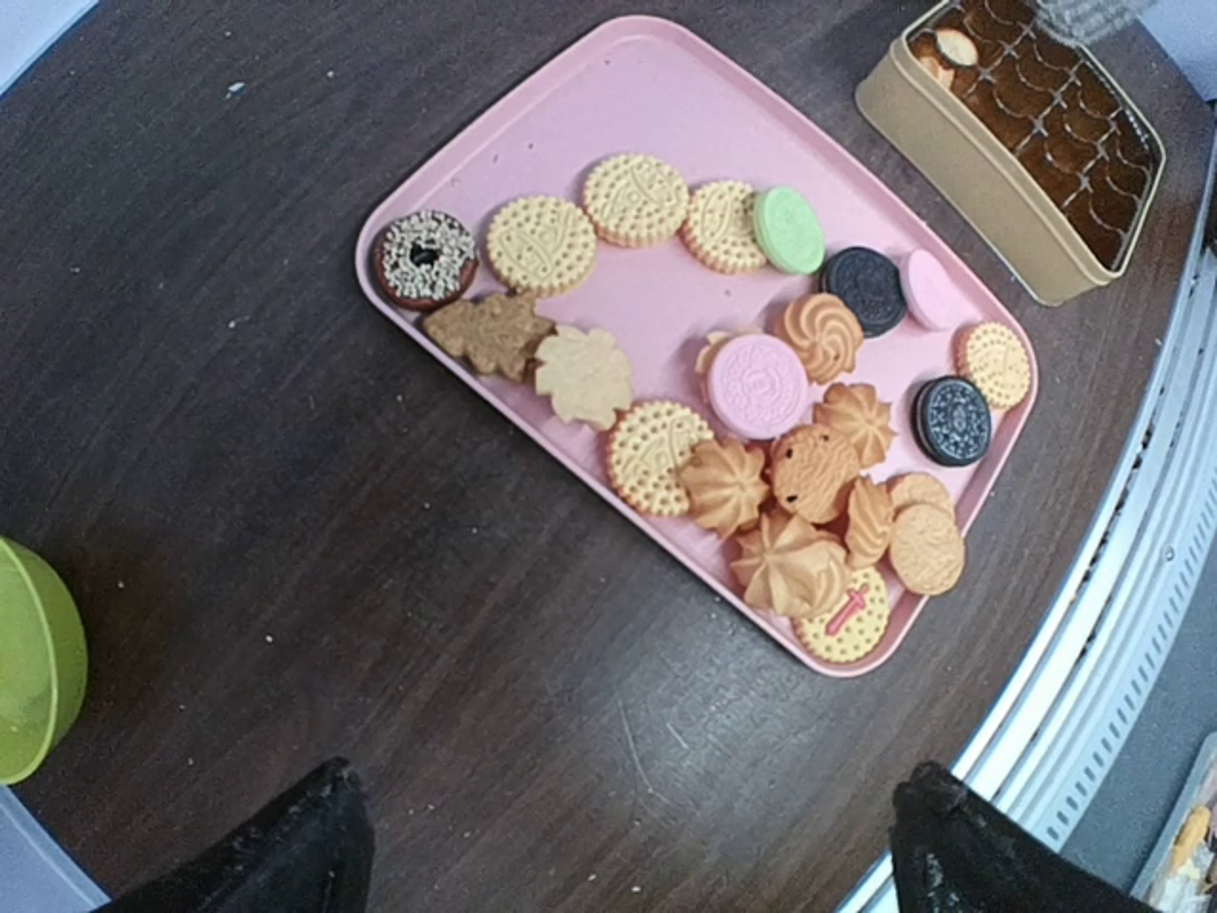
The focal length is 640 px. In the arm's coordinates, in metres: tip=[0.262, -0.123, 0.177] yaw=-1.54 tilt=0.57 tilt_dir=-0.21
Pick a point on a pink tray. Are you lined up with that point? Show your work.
Pink tray: pixel (636, 86)
Spot straight below the gripper: (569, 653)
Gap right in the image ≈ 0.028 m
Gap up in the image ≈ 0.276 m
Image right, in the arm's axes = (cos(yaw), sin(yaw)) = (cos(-1.54), sin(-1.54)) = (0.031, -1.000)
Image up, in the arm's axes = (-sin(yaw), cos(yaw)) = (1.000, 0.031)
Move = gap right × image right + gap up × image up = 0.028 × (0.031, -1.000) + 0.276 × (1.000, 0.031) = (0.277, -0.019) m
New position = tip + move = (0.262, -0.123) + (0.277, -0.019) = (0.539, -0.142) m
Length of the move = √(0.277² + (-0.019)²) = 0.278 m
Lined up (within 0.02 m)? 0.278 ≥ 0.02, so no
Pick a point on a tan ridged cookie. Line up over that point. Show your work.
Tan ridged cookie: pixel (636, 198)
Spot straight below the gripper: (569, 653)
Gap right in the image ≈ 0.025 m
Gap up in the image ≈ 0.199 m
Image right, in the arm's axes = (cos(yaw), sin(yaw)) = (cos(-1.54), sin(-1.54)) = (0.031, -1.000)
Image up, in the arm's axes = (-sin(yaw), cos(yaw)) = (1.000, 0.031)
Move = gap right × image right + gap up × image up = 0.025 × (0.031, -1.000) + 0.199 × (1.000, 0.031) = (0.200, -0.019) m
New position = tip + move = (0.262, -0.123) + (0.200, -0.019) = (0.462, -0.142) m
Length of the move = √(0.200² + (-0.019)²) = 0.201 m
Lined up already (within 0.02 m)? 0.201 ≥ 0.02, so no
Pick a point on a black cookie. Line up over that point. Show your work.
Black cookie: pixel (860, 274)
Spot straight below the gripper: (569, 653)
Gap right in the image ≈ 0.135 m
Gap up in the image ≈ 0.174 m
Image right, in the arm's axes = (cos(yaw), sin(yaw)) = (cos(-1.54), sin(-1.54)) = (0.031, -1.000)
Image up, in the arm's axes = (-sin(yaw), cos(yaw)) = (1.000, 0.031)
Move = gap right × image right + gap up × image up = 0.135 × (0.031, -1.000) + 0.174 × (1.000, 0.031) = (0.178, -0.130) m
New position = tip + move = (0.262, -0.123) + (0.178, -0.130) = (0.440, -0.253) m
Length of the move = √(0.178² + (-0.130)²) = 0.220 m
Lined up already (within 0.02 m)? 0.220 ≥ 0.02, so no
